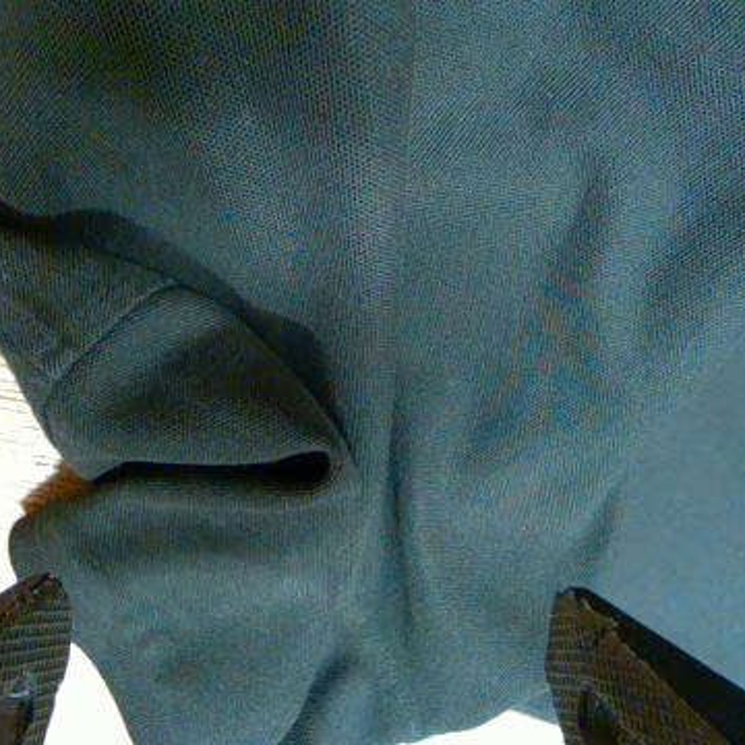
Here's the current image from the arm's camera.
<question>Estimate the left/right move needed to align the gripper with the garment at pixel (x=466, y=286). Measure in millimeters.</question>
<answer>Right by 39 mm</answer>
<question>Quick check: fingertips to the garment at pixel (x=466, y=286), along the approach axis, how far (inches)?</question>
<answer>Around 4 in</answer>
